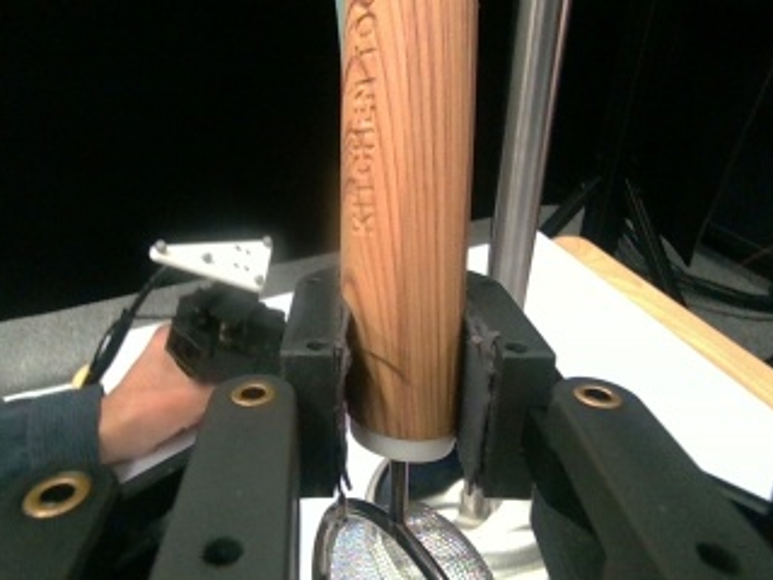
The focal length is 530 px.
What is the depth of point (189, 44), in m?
1.045
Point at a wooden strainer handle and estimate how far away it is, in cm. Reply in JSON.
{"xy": [409, 206], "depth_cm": 8.4}
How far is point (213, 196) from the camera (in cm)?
125.0
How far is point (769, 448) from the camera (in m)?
0.370
